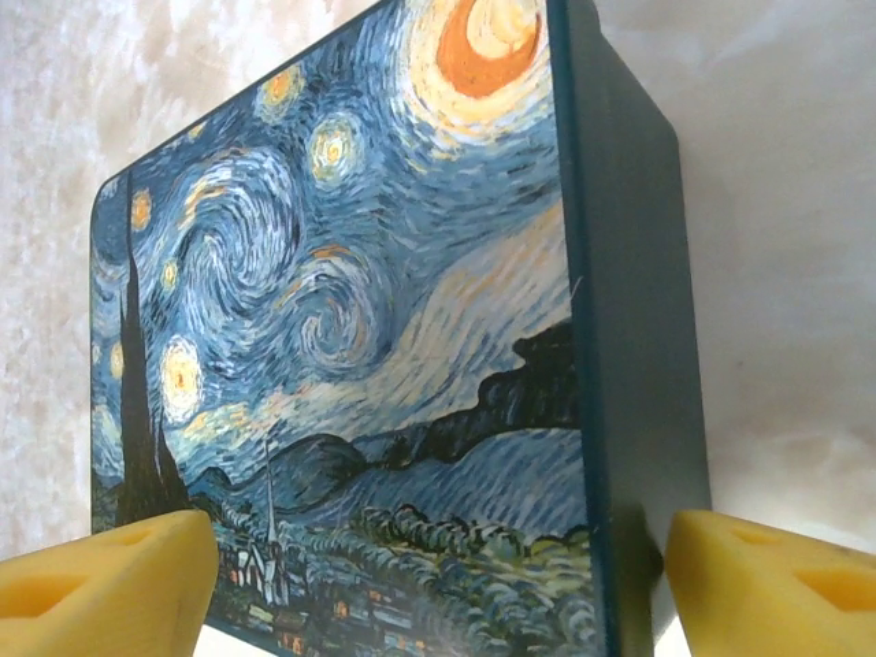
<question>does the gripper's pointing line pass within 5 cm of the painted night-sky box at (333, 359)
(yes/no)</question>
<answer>Yes.</answer>
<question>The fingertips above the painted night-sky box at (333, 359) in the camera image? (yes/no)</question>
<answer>No.</answer>
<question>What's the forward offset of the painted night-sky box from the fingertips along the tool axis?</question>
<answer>Roughly 2.5 cm.</answer>
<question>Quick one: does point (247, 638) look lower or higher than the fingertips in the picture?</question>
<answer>Lower.</answer>
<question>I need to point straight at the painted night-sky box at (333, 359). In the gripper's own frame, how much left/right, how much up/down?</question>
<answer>Left by 2.1 cm, up by 2.2 cm.</answer>
